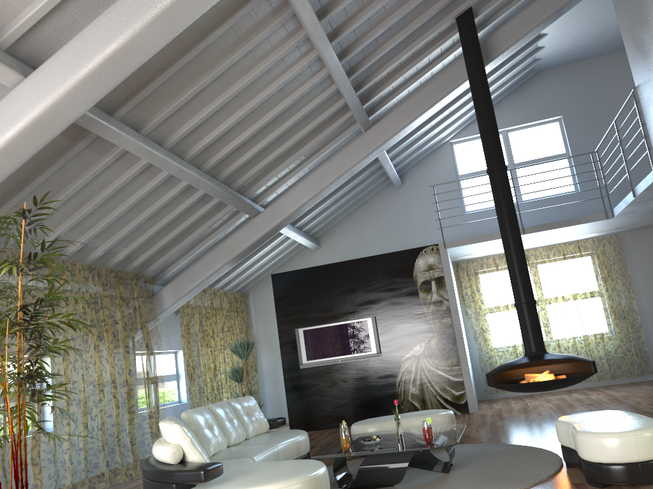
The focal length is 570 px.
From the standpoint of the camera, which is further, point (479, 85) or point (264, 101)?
point (479, 85)

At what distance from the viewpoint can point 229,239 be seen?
8.12 metres

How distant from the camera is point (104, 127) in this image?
189 inches

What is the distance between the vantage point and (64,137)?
500 cm

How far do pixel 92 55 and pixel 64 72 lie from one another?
23 centimetres

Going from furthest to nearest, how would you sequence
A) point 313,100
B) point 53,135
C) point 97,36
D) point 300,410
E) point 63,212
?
point 300,410 → point 313,100 → point 63,212 → point 53,135 → point 97,36

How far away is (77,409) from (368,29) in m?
7.89

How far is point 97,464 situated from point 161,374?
2.96 m

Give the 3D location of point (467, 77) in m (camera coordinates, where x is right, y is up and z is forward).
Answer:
(1.89, 2.24, 7.60)

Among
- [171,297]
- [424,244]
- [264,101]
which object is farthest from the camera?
[424,244]

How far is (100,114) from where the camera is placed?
188 inches

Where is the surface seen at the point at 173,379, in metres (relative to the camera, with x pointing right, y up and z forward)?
(-2.71, -2.40, 10.03)

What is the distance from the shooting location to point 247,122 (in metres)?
6.48

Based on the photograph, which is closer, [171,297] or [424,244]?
[171,297]

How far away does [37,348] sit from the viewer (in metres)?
4.04

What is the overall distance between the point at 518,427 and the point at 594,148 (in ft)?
19.3

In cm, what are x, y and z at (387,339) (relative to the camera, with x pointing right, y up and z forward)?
(96, -150, 889)

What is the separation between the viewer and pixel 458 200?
1063 centimetres

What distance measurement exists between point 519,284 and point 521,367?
1.08 meters

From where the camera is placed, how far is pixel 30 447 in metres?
8.69

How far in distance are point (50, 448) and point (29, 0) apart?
7.49 m

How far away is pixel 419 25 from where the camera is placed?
677cm

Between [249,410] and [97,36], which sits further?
[249,410]
